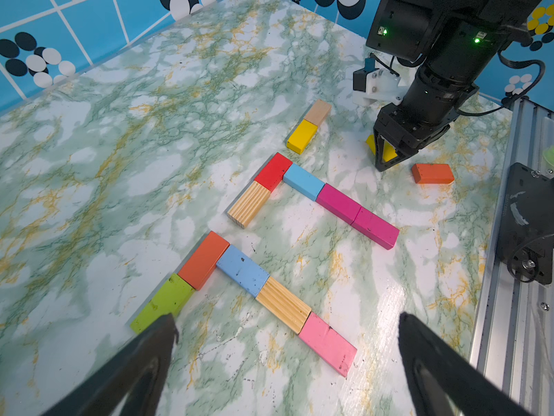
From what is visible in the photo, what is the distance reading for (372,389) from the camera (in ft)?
0.850

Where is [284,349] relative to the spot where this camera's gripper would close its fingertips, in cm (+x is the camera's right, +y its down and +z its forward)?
(0.7, 10.1, 16.8)

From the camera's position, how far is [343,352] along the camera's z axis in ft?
0.845

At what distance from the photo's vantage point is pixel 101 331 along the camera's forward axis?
25.9 centimetres

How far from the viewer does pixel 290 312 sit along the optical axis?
27.0 cm

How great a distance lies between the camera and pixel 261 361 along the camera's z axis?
0.854 ft

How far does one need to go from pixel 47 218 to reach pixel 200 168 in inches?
7.63

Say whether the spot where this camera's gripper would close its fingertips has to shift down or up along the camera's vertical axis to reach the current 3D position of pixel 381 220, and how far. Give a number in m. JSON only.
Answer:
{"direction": "up", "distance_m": 0.030}

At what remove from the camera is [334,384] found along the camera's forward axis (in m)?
0.257

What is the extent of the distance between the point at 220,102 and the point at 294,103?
0.136 meters

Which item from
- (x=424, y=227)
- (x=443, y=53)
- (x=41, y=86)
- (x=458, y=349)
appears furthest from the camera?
(x=41, y=86)

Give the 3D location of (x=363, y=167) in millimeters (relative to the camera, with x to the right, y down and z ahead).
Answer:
(145, -64, 382)

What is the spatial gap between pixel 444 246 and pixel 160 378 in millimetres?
378

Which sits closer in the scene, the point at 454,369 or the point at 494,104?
the point at 454,369

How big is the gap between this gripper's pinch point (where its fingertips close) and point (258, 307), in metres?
0.195

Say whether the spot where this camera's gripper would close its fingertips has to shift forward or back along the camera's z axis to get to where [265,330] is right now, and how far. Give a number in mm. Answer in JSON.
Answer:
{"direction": "forward", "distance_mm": 174}

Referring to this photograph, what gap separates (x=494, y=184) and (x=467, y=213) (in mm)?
91

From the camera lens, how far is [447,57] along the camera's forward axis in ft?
0.757

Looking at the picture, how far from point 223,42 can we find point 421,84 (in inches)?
16.30

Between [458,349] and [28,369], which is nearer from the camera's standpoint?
[28,369]

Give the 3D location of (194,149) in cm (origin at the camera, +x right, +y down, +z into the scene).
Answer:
(-12.8, -8.7, 36.5)

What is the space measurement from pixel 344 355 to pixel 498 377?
0.616 ft

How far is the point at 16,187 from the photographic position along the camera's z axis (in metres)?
0.314

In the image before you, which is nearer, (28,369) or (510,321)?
(28,369)

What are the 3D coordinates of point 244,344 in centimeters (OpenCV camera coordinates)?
(-3.5, 13.9, 26.6)

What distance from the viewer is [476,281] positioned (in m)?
0.320

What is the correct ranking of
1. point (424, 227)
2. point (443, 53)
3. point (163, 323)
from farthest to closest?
point (424, 227) > point (443, 53) > point (163, 323)
